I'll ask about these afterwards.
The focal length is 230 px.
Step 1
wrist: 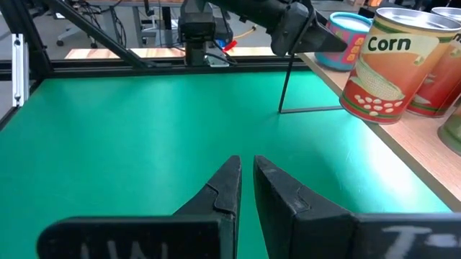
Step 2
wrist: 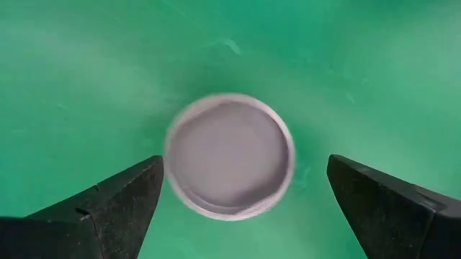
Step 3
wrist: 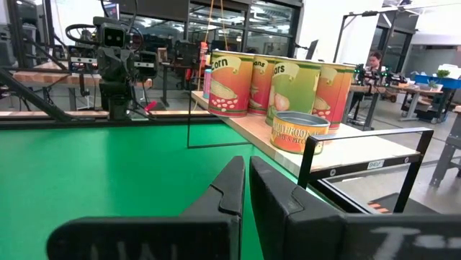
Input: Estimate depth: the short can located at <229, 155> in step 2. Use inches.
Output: Around 5.4 inches.
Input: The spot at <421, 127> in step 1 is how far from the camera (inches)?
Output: Roughly 9.6 inches.
